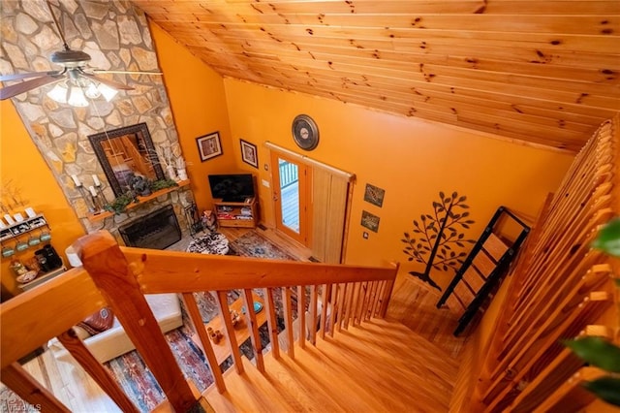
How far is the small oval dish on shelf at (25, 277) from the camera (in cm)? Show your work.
Opposite edges: (17, 282), (37, 271)
Actual size ≈ 29.3 cm
Apparent size = √((37 - 17)² + (282 - 271)²) = 23 px
Focal length ≈ 270 px
Depth = focal length × actual size / apparent size = 270 × 29.3 / 23 = 344.0 cm
